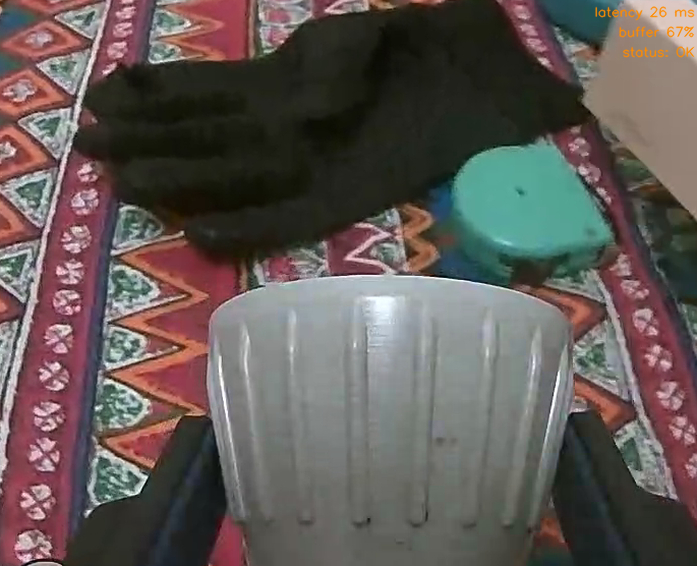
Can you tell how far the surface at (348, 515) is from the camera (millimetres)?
87mm.
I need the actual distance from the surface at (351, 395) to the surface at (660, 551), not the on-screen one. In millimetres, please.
49mm.
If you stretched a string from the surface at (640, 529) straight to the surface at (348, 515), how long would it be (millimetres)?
41mm.
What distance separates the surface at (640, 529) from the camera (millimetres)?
77mm.
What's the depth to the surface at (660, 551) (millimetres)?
73mm.
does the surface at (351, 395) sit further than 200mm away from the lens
No.
